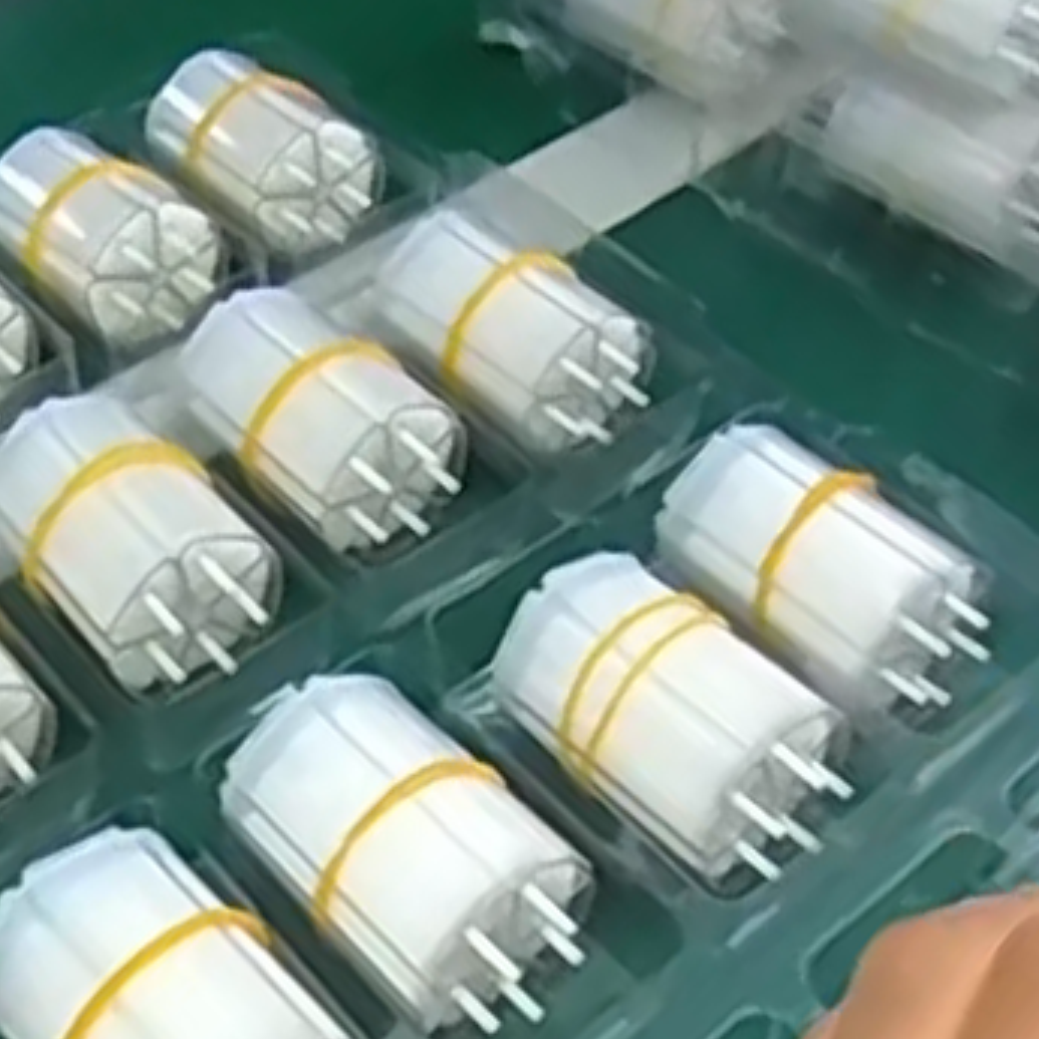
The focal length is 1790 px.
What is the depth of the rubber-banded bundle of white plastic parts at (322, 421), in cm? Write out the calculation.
Edges: (193, 331), (430, 524)
True size: about 6.6 cm
Size in pixels = sqrt((430 - 193)^2 + (524 - 331)^2) = 306 px
Depth = focal length * true size / size in pixels = 1790 * 6.6 / 306 = 38.6 cm
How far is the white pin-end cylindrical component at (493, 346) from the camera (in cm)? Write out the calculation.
Edges: (410, 227), (641, 409)
True size: about 6.7 cm
Size in pixels = sqrt((641 - 410)^2 + (409 - 227)^2) = 294 px
Depth = focal length * true size / size in pixels = 1790 * 6.7 / 294 = 40.8 cm
